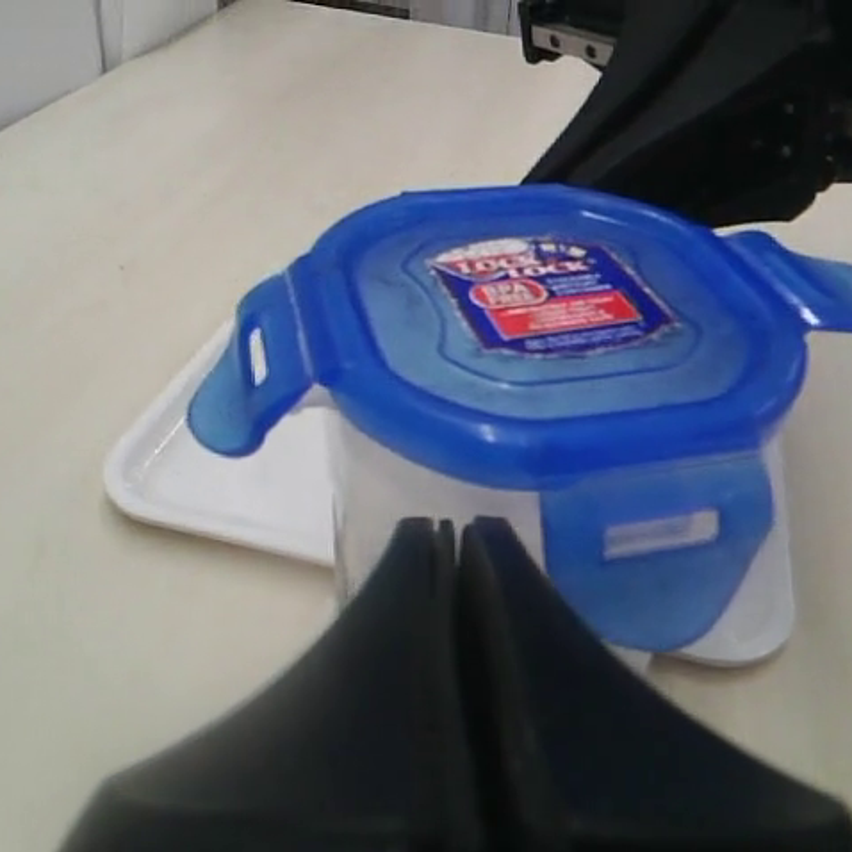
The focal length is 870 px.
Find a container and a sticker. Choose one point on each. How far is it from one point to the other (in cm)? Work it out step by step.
Container: pixel (562, 360), depth ≈ 13.1 cm
Sticker: pixel (533, 294), depth ≈ 14.6 cm
Gap across the image ≈ 1.2 cm
Depth gap = 14.6 - 13.1 = 1.5 cm
Straight-line distance = √(gap across the image² + depth gap²) = √(1.2² + 1.5²) = 1.9 cm
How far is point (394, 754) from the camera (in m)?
0.063
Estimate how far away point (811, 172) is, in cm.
21.3
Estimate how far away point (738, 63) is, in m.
0.192
